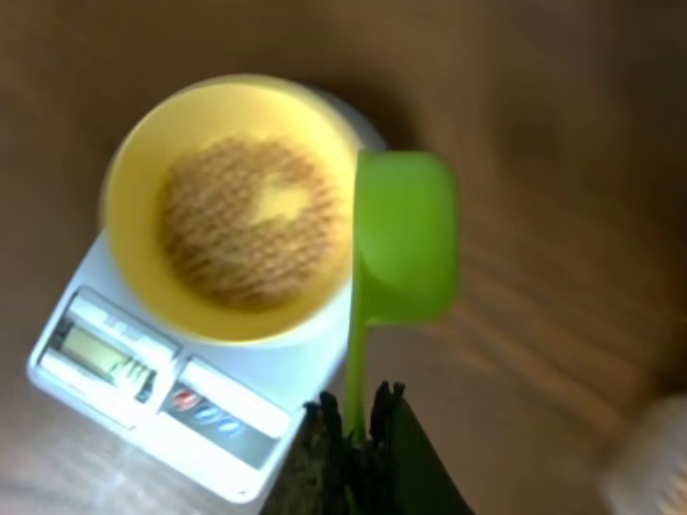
> For the point at (107, 81) and the point at (394, 287), which is farther from the camera?
The point at (107, 81)
> what depth is the point at (500, 407) at
In cm, please.
31.9 centimetres
> How far is it from the point at (394, 287) over to the point at (272, 309)? In cm, please.
17.1 centimetres
